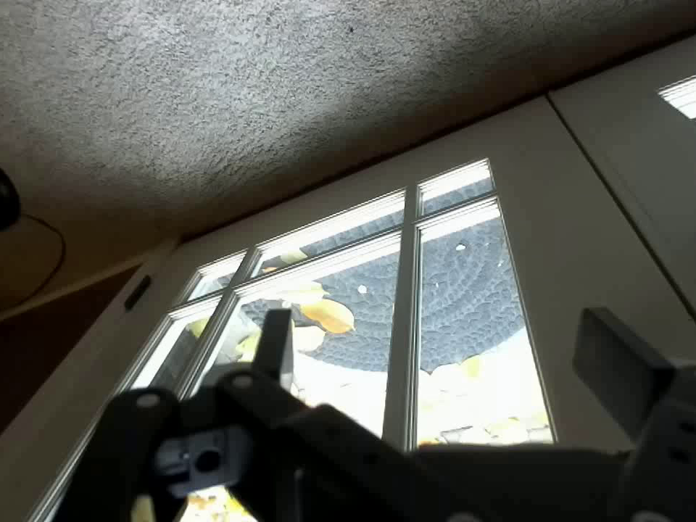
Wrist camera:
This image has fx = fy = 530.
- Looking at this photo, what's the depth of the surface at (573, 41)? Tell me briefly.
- 42.5in.
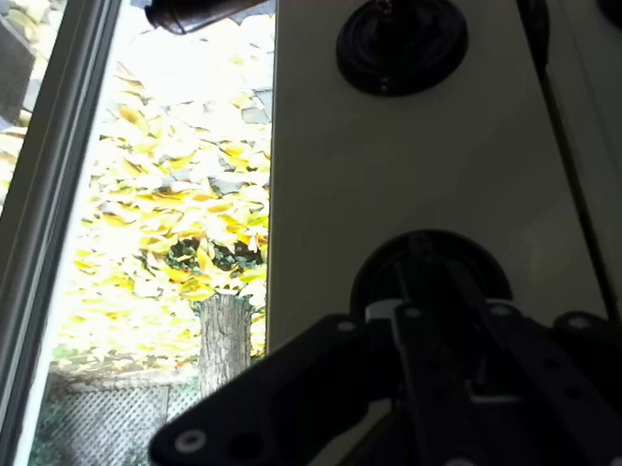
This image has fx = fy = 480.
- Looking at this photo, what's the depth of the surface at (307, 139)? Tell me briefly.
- 9.8in.
